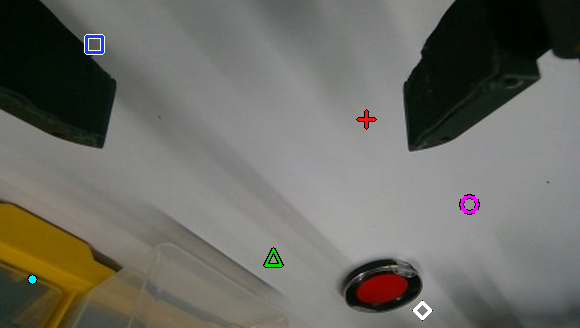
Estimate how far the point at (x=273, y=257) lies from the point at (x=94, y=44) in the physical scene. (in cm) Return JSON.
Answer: {"value_cm": 16.1}
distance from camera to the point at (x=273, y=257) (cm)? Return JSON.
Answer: {"value_cm": 21.0}
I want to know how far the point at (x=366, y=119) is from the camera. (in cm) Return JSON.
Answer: {"value_cm": 15.4}
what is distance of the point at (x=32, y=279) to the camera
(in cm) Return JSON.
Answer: {"value_cm": 17.6}
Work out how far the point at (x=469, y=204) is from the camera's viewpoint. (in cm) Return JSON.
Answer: {"value_cm": 19.2}
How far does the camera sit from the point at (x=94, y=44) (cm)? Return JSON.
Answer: {"value_cm": 12.8}
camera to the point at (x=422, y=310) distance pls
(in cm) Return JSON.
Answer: {"value_cm": 26.2}
